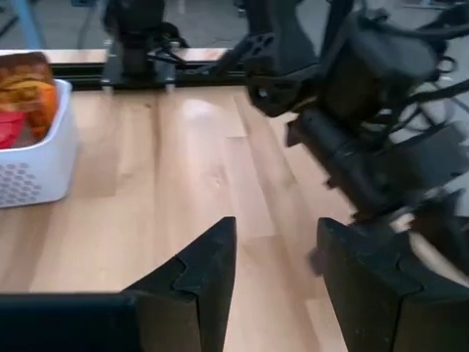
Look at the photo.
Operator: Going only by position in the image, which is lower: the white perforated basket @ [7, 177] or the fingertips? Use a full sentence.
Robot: In the image, the fingertips appear lower than the white perforated basket @ [7, 177].
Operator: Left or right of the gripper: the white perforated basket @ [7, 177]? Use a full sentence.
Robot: To reach the white perforated basket @ [7, 177], the hand has to go left.
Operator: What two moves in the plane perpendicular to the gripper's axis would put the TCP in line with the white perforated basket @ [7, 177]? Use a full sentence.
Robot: The sideways and vertical offset from the gripper's axis to the white perforated basket @ [7, 177] is 25.9 centimeters to the left and 5.3 centimeters down.
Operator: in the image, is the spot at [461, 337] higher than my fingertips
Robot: No.
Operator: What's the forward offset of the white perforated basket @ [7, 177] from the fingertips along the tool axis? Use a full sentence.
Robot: The white perforated basket @ [7, 177] lies ahead of the gripper tips, along the gripper axis, by 20.4 centimeters.
